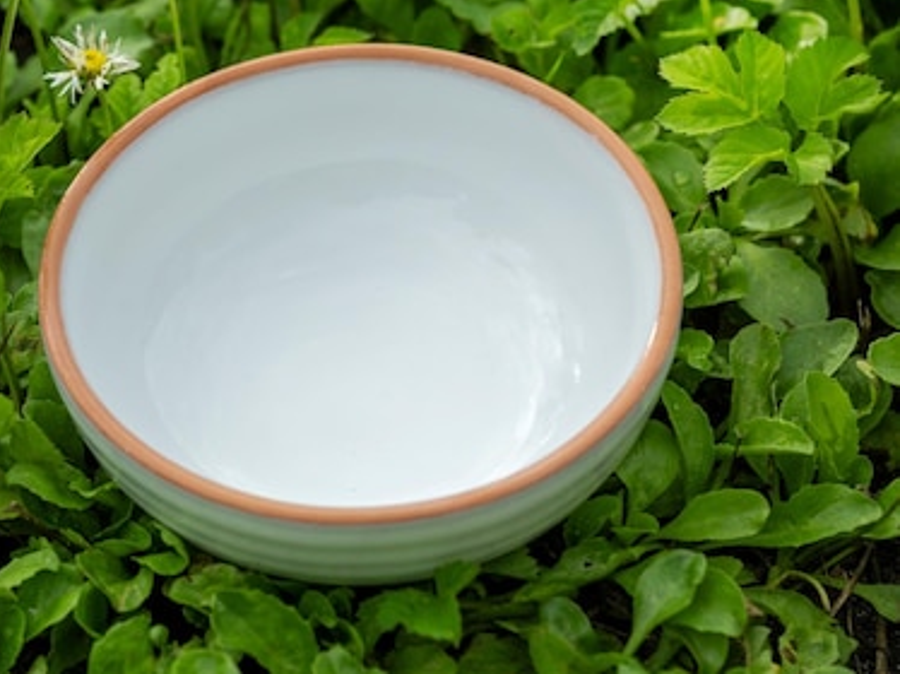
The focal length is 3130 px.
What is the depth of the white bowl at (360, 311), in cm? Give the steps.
Endpoints: (37, 311), (684, 311)
Actual size ≈ 15.6 cm
Apparent size = 684 - 37 = 647 px
Distance from the camera = focal length × actual size / apparent size = 3130 × 15.6 / 647 = 75.5 cm
